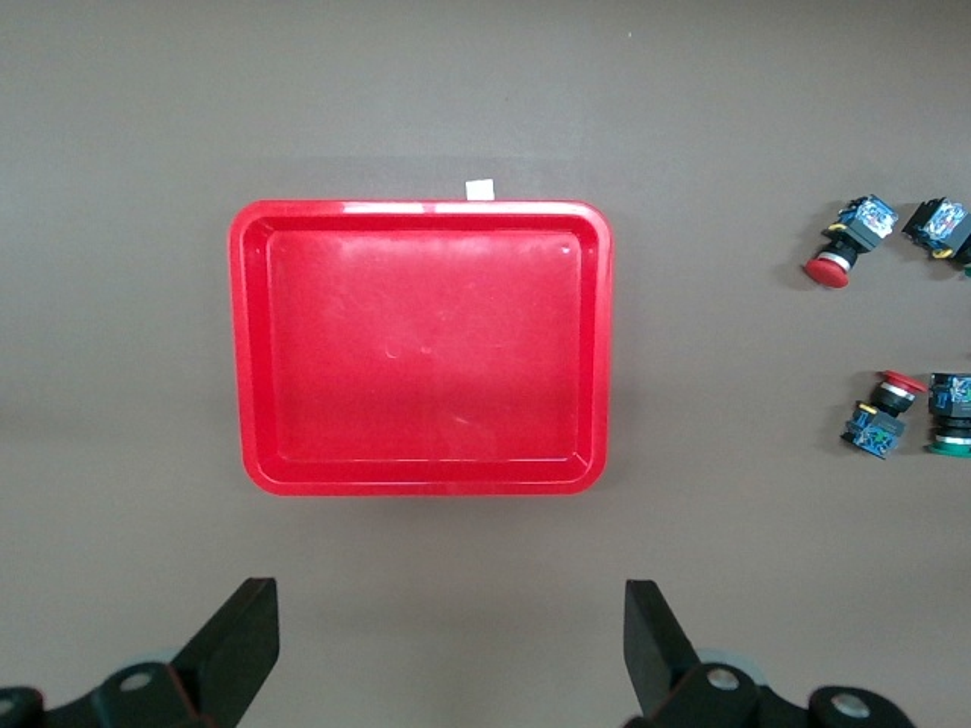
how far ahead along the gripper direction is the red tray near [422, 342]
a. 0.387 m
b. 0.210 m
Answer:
a.
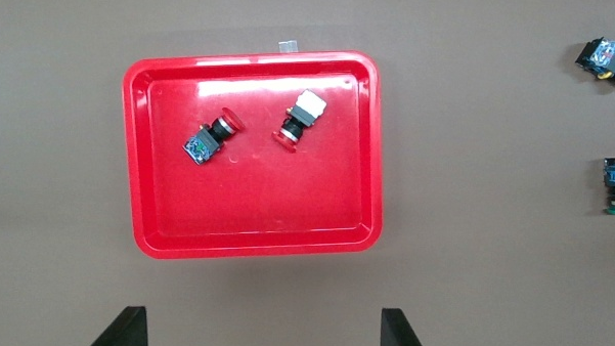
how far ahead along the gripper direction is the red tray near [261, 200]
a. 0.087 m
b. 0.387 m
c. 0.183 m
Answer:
b.
